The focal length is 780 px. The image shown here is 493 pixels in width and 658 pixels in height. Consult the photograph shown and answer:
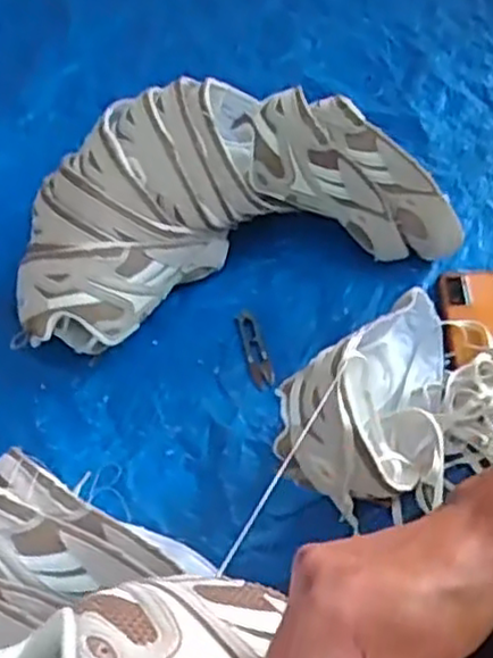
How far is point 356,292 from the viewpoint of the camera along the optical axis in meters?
0.901

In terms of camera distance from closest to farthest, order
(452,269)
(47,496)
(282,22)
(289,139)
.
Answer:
(47,496) → (289,139) → (452,269) → (282,22)

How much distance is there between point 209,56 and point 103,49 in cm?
15.9

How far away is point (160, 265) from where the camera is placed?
32.07 inches

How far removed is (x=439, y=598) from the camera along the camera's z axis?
270mm

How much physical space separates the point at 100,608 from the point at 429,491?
47.0cm

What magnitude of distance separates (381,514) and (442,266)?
1.043 feet

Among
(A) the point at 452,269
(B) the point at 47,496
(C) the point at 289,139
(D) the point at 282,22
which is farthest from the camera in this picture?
(D) the point at 282,22

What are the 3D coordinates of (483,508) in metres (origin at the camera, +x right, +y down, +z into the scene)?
(0.091, 0.069, 0.294)

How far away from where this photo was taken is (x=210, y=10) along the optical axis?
3.993 ft

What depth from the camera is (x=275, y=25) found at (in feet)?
3.866

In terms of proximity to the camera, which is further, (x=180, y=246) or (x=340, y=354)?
(x=180, y=246)

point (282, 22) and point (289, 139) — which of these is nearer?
point (289, 139)

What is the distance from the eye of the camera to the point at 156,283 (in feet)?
2.687

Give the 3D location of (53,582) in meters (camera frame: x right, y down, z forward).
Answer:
(-0.147, 0.194, 0.602)

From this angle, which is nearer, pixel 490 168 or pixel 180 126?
pixel 180 126

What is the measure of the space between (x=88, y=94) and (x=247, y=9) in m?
0.278

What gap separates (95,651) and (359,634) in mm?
120

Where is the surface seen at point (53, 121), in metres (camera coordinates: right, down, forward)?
(-0.282, -0.305, 1.152)

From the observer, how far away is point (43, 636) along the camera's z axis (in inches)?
14.04

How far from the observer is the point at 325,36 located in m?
1.175

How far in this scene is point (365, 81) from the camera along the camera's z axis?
3.729ft

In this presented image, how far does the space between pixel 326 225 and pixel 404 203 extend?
0.351ft
